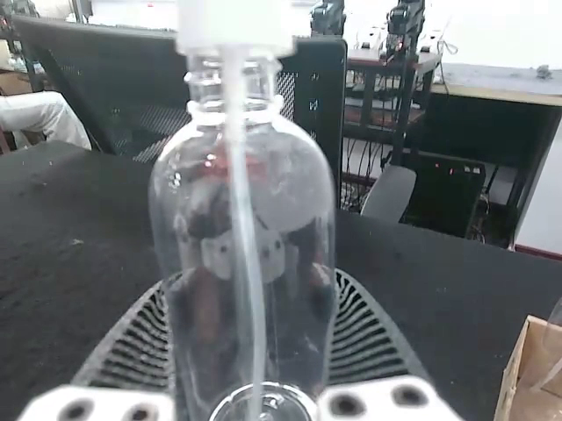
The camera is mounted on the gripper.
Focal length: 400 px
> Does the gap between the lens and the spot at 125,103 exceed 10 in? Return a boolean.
true
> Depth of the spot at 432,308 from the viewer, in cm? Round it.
36
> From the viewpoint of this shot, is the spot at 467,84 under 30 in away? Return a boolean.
false
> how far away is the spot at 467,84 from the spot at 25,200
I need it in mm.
1178
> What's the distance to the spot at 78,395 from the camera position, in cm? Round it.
10
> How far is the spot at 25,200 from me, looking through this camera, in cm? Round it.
53
